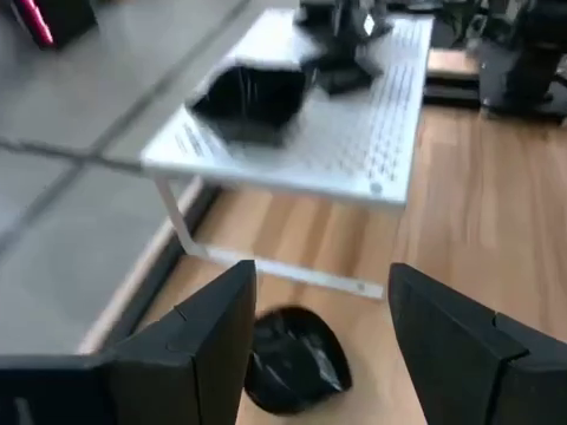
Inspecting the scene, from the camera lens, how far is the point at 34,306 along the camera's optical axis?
4.631 ft

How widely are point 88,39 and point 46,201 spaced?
1896mm

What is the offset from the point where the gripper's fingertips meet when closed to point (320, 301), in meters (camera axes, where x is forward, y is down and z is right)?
(0.263, 0.067, 0.023)

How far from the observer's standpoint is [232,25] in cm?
303.6

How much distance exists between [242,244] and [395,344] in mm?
190

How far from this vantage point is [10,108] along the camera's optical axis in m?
2.465

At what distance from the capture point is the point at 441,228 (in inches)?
16.49

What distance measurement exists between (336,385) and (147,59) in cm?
293.8

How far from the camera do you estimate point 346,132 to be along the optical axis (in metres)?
0.322

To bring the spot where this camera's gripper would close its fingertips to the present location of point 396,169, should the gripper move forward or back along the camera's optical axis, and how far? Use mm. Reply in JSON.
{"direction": "forward", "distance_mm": 178}

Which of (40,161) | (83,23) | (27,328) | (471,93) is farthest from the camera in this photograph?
(83,23)

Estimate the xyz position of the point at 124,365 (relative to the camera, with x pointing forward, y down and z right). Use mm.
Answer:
(36, 15, -15)

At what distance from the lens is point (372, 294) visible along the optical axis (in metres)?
0.369

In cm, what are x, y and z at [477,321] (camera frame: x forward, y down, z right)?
(7.0, 2.1, 3.6)

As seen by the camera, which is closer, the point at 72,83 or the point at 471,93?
the point at 471,93

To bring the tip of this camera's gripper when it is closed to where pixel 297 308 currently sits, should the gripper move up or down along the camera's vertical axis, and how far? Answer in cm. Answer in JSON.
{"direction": "down", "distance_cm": 6.7}

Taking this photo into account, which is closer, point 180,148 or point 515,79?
point 180,148

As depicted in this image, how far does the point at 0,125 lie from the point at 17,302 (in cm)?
142.8

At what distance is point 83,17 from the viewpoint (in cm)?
307.2

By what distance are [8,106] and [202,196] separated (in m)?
2.681

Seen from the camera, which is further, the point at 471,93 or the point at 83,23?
the point at 83,23

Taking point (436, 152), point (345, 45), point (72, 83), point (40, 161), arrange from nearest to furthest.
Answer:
1. point (345, 45)
2. point (436, 152)
3. point (40, 161)
4. point (72, 83)

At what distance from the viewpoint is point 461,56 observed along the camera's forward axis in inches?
25.81

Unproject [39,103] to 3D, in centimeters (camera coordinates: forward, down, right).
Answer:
(247.1, -69.6, -155.3)

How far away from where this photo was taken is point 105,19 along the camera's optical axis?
10.943 feet

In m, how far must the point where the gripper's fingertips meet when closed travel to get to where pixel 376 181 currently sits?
0.185

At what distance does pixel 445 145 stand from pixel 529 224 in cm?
15.5
